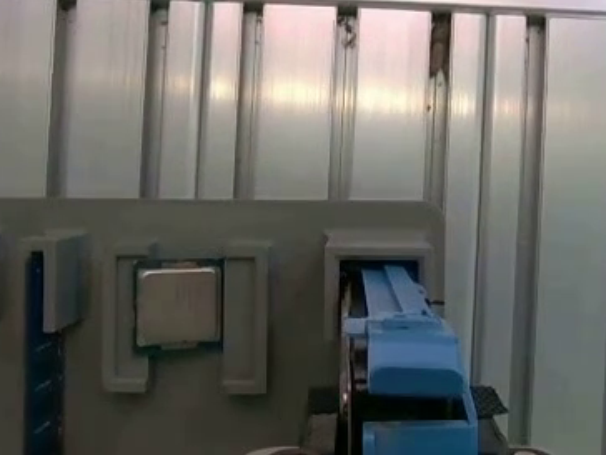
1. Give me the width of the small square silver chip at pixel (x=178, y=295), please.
1.3 in
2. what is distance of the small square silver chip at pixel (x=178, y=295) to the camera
10.2 in
